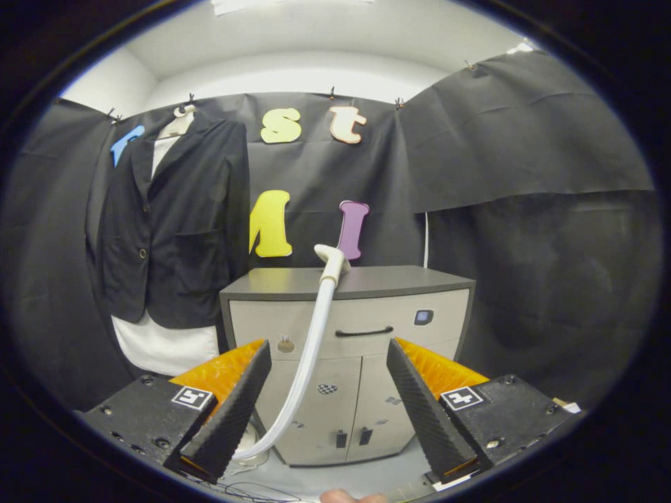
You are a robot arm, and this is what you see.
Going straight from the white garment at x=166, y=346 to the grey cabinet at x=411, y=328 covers 55 centimetres.
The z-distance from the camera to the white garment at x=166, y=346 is 36 centimetres.
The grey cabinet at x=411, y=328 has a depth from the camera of 42 centimetres.
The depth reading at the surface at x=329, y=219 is 100 centimetres.
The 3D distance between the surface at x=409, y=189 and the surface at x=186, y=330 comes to 109 centimetres.
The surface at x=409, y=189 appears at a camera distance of 102 centimetres.
